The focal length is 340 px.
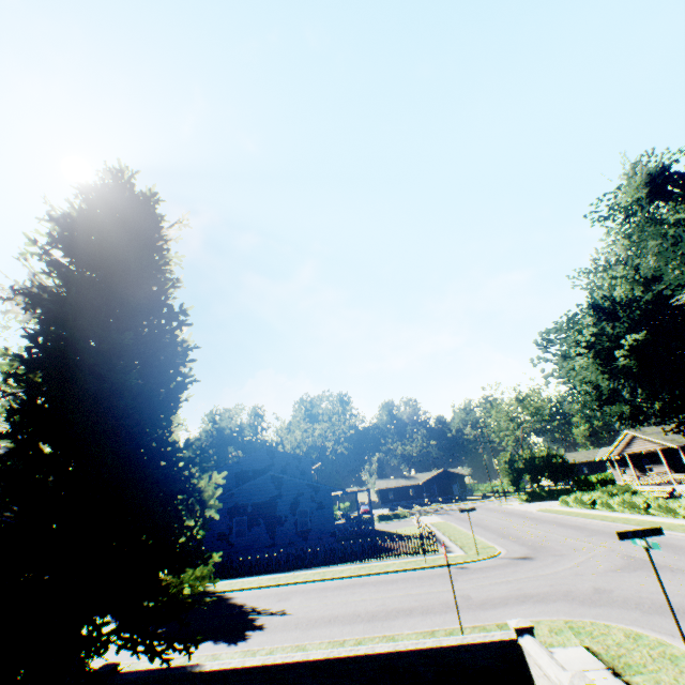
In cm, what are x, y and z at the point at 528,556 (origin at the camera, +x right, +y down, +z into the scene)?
(974, 1120, 1797)

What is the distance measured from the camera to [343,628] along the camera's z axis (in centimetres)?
1160

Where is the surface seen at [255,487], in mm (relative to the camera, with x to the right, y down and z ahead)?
(-7294, 12128, 28641)

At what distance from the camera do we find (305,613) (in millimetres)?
13594

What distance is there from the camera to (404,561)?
66.4 ft

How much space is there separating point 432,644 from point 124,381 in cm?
971

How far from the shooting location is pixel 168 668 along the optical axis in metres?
8.22

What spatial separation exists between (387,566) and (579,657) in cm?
1319

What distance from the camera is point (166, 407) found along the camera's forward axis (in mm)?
10656

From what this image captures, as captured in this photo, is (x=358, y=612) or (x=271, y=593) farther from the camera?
(x=271, y=593)

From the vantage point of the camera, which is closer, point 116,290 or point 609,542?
point 116,290

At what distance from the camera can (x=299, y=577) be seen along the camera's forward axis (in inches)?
776

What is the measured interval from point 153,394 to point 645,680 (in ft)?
42.8

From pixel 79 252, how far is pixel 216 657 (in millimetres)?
12610

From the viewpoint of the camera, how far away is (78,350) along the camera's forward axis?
9219 mm

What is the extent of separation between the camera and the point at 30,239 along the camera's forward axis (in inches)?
394

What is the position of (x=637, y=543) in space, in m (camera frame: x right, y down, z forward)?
(6.81, 4.64, 7.91)

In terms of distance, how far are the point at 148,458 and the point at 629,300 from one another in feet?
90.1

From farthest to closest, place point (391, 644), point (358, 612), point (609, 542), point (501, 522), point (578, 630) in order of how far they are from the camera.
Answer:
1. point (501, 522)
2. point (609, 542)
3. point (358, 612)
4. point (578, 630)
5. point (391, 644)

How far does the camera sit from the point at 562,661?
7.70 metres

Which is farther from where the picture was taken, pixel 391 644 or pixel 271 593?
pixel 271 593

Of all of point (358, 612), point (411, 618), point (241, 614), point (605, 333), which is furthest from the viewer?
point (605, 333)

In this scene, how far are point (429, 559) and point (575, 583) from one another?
870cm
